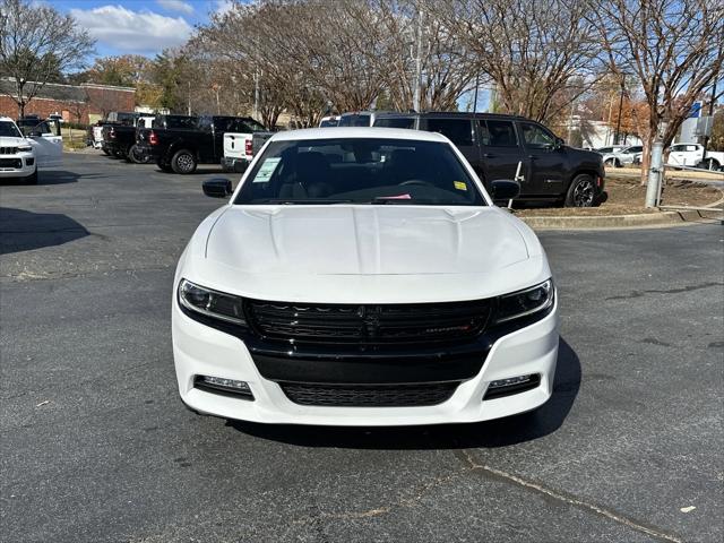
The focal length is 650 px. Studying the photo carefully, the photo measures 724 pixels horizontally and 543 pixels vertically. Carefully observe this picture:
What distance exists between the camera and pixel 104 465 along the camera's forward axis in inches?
126

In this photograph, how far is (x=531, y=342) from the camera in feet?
10.2

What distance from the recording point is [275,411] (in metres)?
2.98

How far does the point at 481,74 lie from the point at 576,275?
48.5ft

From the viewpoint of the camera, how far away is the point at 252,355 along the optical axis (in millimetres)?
2914

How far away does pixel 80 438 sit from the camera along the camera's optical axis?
11.3ft

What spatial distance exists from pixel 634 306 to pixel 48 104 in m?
75.9

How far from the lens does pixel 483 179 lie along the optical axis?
1242 cm

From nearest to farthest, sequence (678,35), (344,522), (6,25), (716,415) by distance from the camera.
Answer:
(344,522)
(716,415)
(678,35)
(6,25)

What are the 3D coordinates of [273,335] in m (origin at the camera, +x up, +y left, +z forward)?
(-0.29, 0.40, 2.95)

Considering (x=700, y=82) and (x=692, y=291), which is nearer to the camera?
(x=692, y=291)

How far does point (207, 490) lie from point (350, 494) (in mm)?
654

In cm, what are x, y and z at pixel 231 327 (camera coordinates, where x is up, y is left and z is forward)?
(-26, 60, 299)

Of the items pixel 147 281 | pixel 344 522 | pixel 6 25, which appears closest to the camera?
pixel 344 522

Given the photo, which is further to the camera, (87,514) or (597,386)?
(597,386)

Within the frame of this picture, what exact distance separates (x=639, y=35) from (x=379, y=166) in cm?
1281

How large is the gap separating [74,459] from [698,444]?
3.25 m

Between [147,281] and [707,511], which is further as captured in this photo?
[147,281]

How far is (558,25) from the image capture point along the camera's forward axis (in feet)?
52.3

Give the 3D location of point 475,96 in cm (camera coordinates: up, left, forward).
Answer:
(666, -433, 2494)

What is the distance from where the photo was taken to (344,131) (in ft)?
17.0

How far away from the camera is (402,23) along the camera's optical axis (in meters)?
22.0

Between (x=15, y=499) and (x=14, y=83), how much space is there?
56803mm
